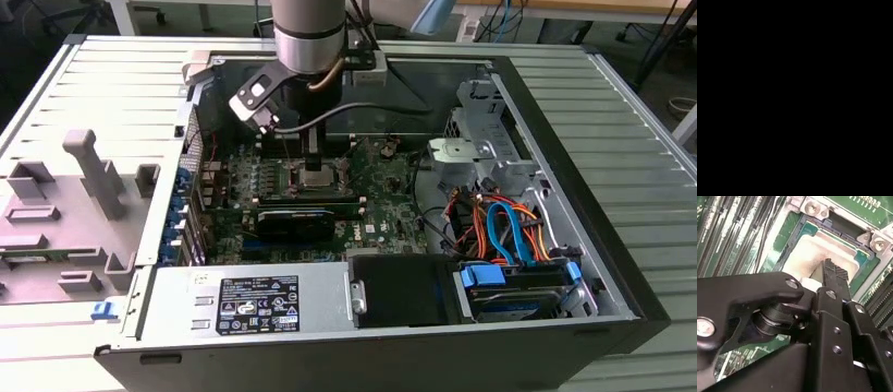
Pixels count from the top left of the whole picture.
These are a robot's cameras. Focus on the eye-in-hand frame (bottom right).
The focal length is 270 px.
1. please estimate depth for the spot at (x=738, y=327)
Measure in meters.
0.103 meters.
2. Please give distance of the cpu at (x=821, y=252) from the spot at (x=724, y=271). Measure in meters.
0.064 meters.
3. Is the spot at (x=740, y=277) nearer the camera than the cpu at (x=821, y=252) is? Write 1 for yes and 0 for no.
1
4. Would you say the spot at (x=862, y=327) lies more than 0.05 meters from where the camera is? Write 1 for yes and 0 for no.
1
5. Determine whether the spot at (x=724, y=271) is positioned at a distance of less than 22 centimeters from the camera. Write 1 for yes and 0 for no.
1
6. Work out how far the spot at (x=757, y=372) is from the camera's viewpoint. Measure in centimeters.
7.1 centimeters.
